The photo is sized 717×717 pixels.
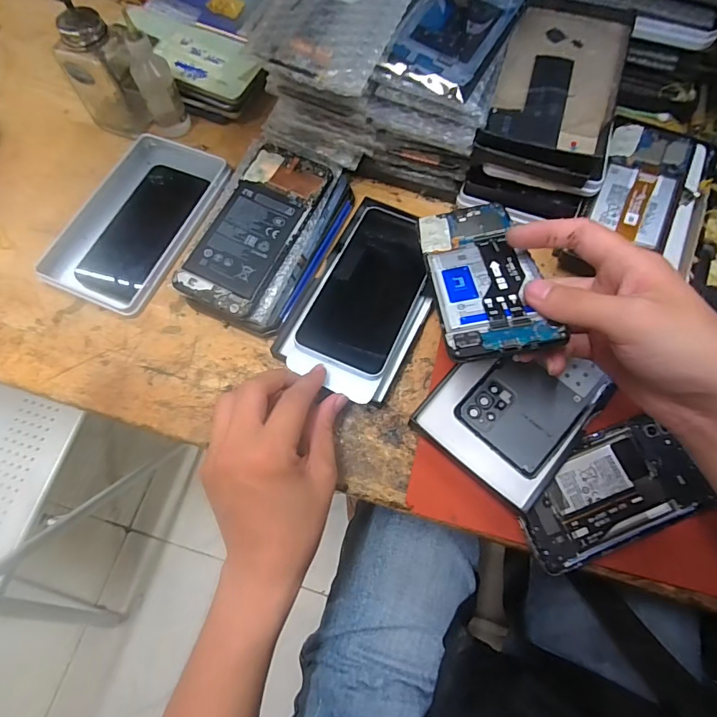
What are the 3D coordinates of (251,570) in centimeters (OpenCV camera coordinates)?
(-6.6, 13.1, 26.7)

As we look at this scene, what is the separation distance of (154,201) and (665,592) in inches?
23.89

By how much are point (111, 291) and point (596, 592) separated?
1.616ft

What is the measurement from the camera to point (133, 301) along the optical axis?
0.365m

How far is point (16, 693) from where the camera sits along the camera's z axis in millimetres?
846

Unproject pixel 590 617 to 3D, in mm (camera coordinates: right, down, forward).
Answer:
(203, 227, 379)

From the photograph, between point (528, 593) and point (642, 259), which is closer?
point (642, 259)

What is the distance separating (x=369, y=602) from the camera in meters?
0.391

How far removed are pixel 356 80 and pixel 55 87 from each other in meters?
0.378

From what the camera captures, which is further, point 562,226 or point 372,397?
point 372,397

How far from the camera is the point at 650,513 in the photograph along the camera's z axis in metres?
0.310

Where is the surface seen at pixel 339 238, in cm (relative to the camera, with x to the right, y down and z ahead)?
(-1.8, -11.0, 39.7)

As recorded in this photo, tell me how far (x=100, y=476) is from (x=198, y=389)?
2.718ft

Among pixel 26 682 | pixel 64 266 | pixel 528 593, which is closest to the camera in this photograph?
pixel 64 266

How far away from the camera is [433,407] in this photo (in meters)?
0.336

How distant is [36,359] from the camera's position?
14.10 inches

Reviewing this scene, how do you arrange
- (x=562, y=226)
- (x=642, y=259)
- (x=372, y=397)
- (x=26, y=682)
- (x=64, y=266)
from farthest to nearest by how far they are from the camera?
1. (x=26, y=682)
2. (x=64, y=266)
3. (x=372, y=397)
4. (x=562, y=226)
5. (x=642, y=259)

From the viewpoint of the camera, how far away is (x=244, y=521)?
0.268 metres

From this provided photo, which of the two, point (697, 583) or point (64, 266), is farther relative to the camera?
point (64, 266)

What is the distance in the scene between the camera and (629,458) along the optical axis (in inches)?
12.86

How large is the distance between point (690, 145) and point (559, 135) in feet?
0.468

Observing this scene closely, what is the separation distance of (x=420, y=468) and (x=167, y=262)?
27.9 cm

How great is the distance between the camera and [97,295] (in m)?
0.376
